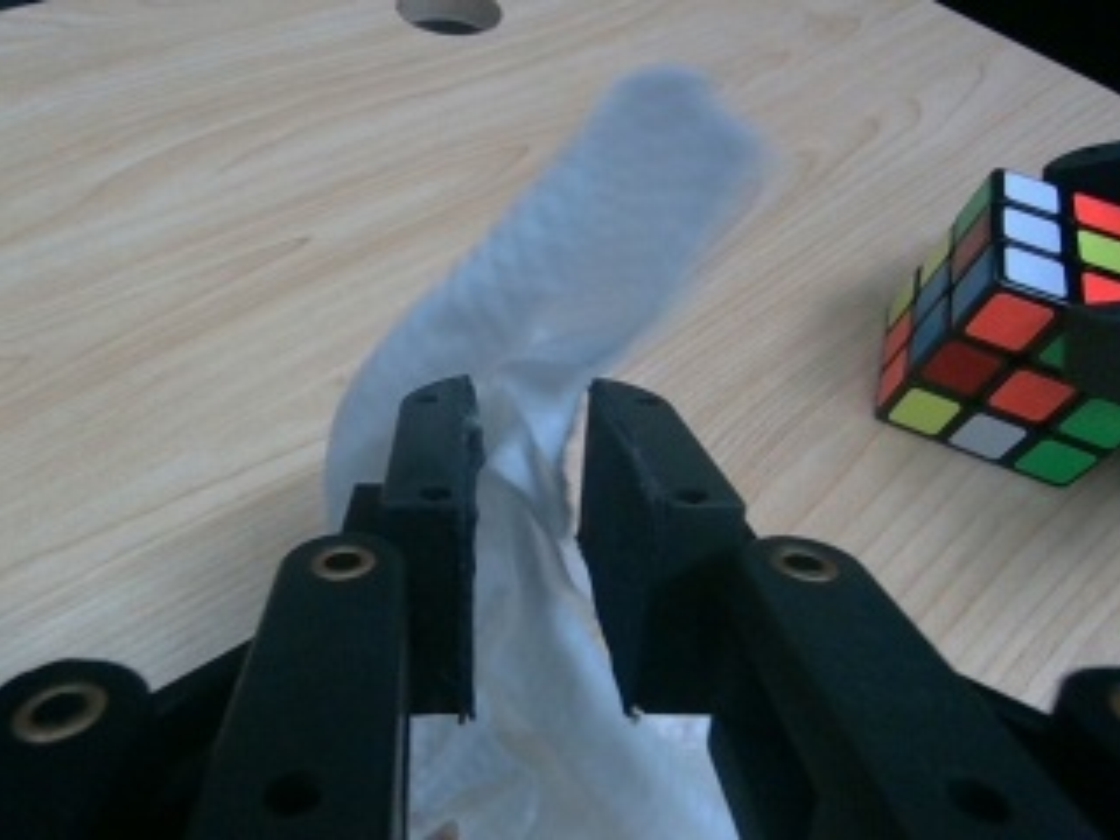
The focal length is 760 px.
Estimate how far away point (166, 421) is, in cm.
20.4
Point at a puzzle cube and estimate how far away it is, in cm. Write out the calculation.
Pixel: (1044, 250)
Edges: (997, 465), (1090, 197)
Size in the image = √((1090 - 997)² + (465 - 197)²) = 284 px
Physical size ≈ 7.7 cm
Distance = focal length · physical size / size in the image = 760 · 7.7 / 284 = 20.6 cm
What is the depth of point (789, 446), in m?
0.22
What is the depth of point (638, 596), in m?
0.08
